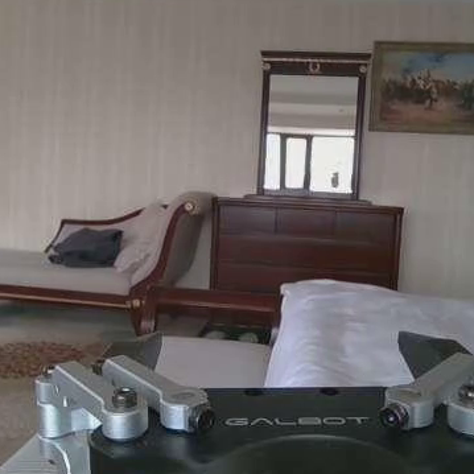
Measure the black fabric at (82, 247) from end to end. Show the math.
True size ≈ 42.4 cm
Endpoints: (53, 246), (119, 249)
Size in pixels = sqrt((119 - 53)^2 + (249 - 246)^2) = 66 px
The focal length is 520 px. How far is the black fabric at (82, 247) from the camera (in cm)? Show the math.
Distance = focal length * true size / size in pixels = 520 * 42.4 / 66 = 334.1 cm
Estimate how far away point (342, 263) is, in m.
3.186
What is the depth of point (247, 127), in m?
3.691
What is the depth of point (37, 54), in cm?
382.3
